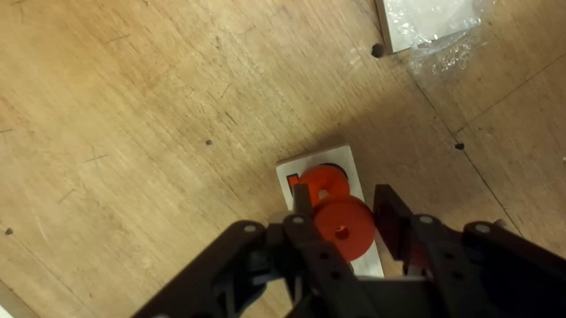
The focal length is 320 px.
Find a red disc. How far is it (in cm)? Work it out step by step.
Position in the image: (342, 213)
Edge pixels: (322, 199), (369, 246)
Span in pixels = √((369 − 322)² + (246 − 199)²) = 66 px
True span ≈ 3.2 cm
Depth = focal length × true span / span in pixels = 320 × 3.2 / 66 = 15.5 cm
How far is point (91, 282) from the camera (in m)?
0.26
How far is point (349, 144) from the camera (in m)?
0.23
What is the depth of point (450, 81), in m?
0.22
